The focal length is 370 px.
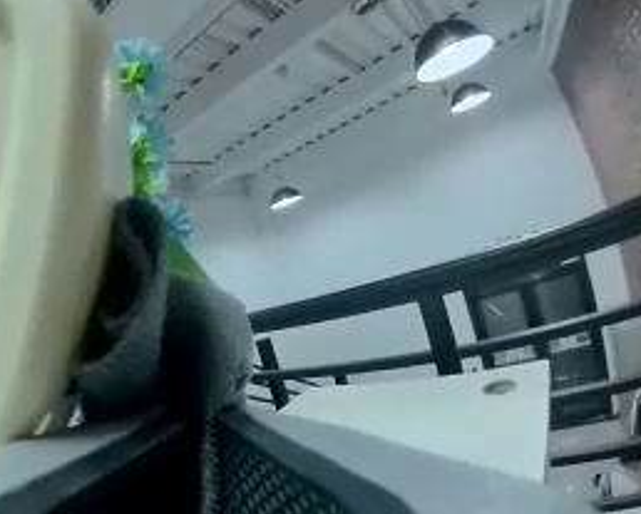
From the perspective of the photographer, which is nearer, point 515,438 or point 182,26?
point 515,438

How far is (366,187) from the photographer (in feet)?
20.076

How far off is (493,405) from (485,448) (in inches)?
5.08

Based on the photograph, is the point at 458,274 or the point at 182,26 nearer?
the point at 458,274

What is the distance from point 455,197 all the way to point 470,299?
190.9 cm

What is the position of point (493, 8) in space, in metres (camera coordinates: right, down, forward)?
(2.058, -2.632, 3.686)

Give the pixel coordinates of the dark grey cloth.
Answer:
(187, 324)

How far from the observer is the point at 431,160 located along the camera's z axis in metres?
5.709

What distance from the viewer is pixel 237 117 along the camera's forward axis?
4450 millimetres

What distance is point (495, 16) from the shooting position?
371.2 centimetres

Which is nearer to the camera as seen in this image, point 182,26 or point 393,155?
point 182,26

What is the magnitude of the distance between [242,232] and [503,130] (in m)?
4.590

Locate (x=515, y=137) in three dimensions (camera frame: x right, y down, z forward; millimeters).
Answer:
(2862, -1624, 5251)

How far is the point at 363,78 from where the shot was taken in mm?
4448

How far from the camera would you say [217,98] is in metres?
3.140

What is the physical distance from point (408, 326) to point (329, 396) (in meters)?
4.811

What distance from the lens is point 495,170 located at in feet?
17.858

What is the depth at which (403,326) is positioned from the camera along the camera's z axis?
560.4cm
